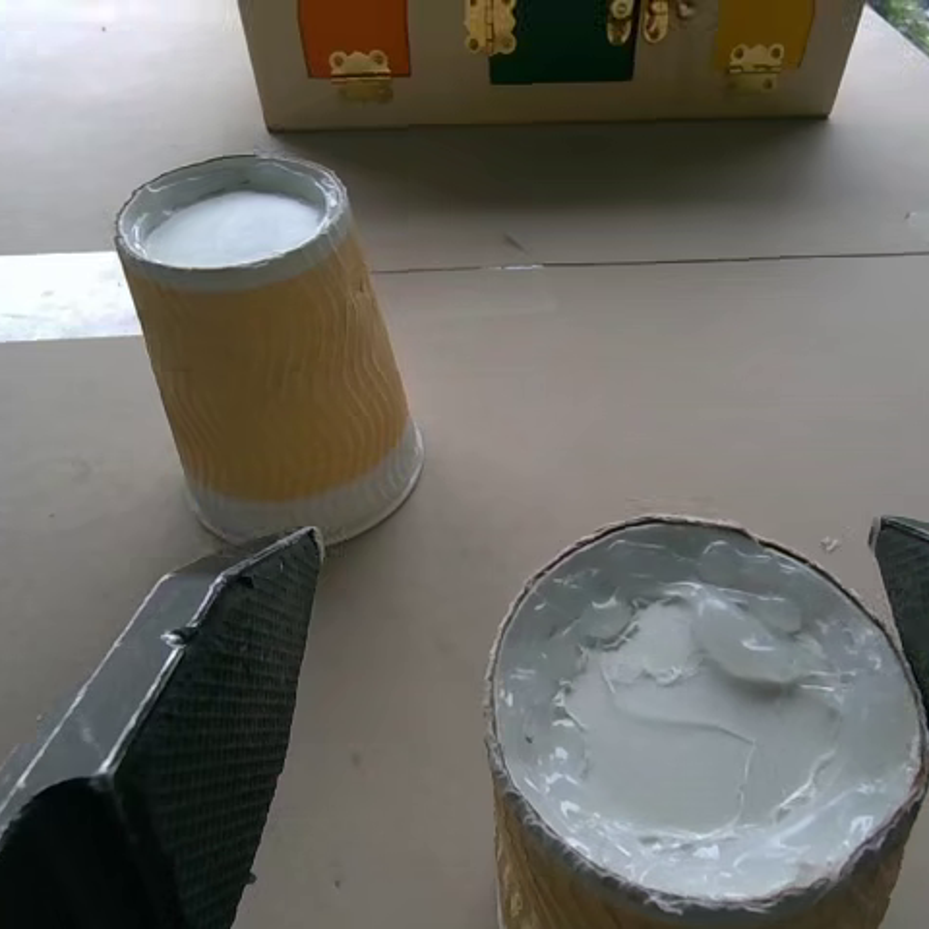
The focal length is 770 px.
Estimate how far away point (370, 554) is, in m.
0.212
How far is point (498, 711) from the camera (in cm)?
9.3
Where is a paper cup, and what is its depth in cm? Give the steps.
Position in the image: (268, 343)
Endpoints: (156, 384), (381, 319)
Apparent span = sqrt((381 - 156)^2 + (384 - 319)^2) = 234 px
Actual span: about 5.8 cm
Depth = focal length * actual span / apparent span = 770 * 5.8 / 234 = 19.1 cm
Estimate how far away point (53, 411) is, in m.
0.252
